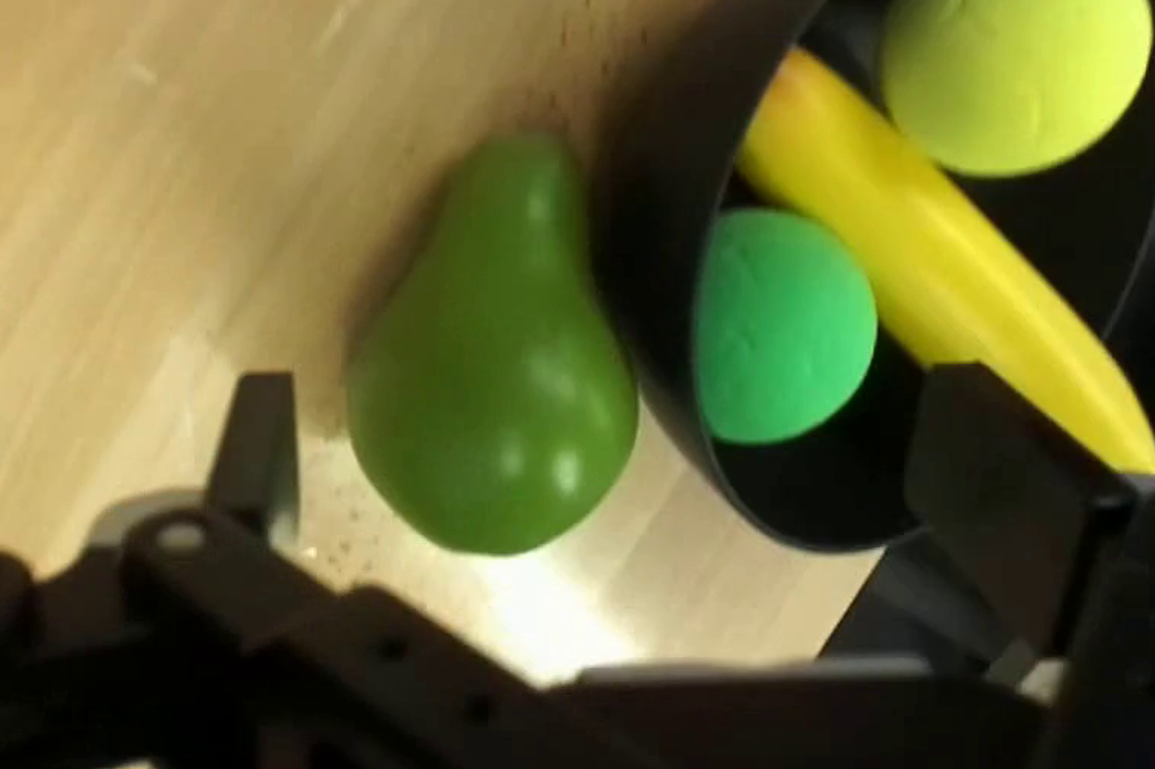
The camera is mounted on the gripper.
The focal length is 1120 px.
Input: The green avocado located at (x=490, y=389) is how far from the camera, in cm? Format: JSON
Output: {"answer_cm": 24.3}
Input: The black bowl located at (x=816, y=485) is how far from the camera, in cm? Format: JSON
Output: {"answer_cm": 30.0}
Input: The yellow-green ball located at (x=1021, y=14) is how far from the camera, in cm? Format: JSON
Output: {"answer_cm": 23.5}
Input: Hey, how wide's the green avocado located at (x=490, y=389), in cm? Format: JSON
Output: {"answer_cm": 6.2}
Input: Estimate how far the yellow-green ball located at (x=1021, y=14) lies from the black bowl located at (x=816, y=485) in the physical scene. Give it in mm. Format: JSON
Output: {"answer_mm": 125}
